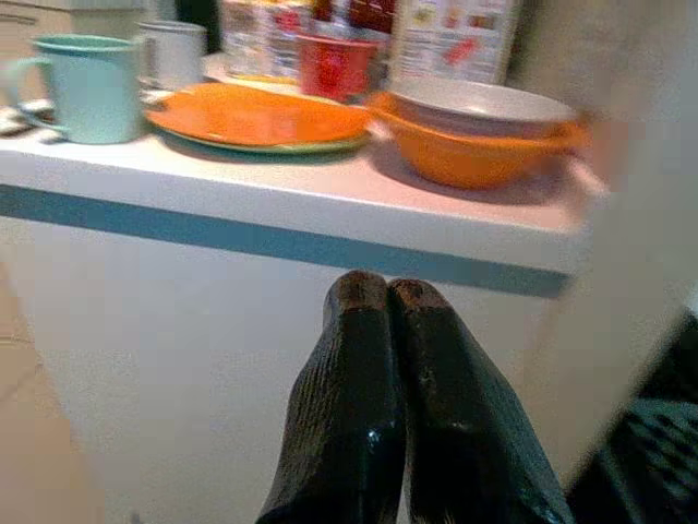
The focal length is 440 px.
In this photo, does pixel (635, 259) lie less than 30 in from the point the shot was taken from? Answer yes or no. yes
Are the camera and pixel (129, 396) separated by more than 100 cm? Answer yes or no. no
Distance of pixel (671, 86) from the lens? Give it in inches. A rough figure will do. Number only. 10
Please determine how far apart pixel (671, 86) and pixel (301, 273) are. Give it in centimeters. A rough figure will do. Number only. 29
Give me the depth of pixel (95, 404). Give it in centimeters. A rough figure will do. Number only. 56
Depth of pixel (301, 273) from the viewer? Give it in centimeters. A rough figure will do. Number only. 39
